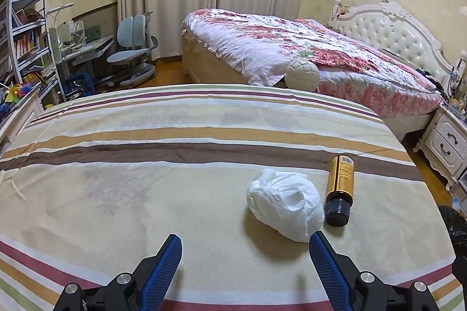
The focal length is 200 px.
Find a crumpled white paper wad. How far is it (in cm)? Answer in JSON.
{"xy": [286, 207], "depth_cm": 11.9}
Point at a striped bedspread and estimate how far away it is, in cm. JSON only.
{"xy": [143, 167], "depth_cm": 17.7}
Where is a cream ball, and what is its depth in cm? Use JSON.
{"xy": [302, 75], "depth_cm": 43.4}
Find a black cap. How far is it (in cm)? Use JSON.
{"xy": [338, 212], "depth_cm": 14.1}
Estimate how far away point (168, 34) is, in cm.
191.3
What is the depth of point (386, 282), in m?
0.119
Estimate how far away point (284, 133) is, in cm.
22.5
